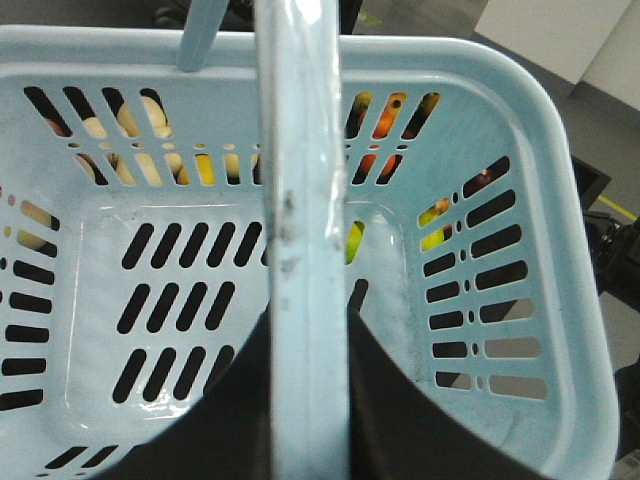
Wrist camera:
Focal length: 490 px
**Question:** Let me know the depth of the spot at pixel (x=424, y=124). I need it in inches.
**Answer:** 10.5 inches

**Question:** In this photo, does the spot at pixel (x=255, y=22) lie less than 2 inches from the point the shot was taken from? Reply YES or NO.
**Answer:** NO

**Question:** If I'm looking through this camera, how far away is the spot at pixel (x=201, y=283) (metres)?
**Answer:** 0.329 metres

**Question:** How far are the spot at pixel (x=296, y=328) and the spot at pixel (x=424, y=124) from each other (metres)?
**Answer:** 0.207 metres

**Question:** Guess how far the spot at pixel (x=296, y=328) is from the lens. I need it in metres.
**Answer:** 0.082 metres

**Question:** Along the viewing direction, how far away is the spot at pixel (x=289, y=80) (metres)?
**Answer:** 0.088 metres

